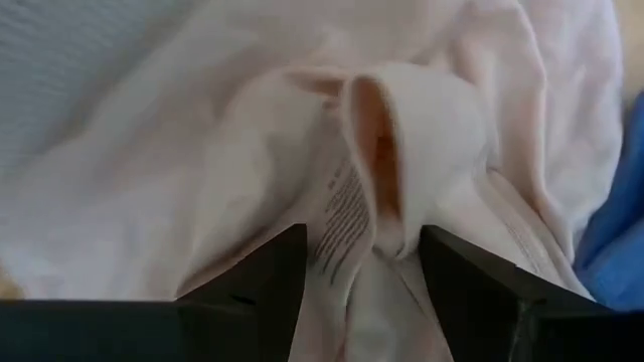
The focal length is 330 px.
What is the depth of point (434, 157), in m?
0.097
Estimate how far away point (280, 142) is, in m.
0.107
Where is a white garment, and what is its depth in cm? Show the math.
Location: (215, 156)
Endpoints: (9, 180), (611, 180)
Apparent size = 611 - 9 = 602 px
Real size ≈ 20.5 cm
Depth = focal length × real size / apparent size = 330 × 20.5 / 602 = 11.2 cm
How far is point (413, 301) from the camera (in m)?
0.102
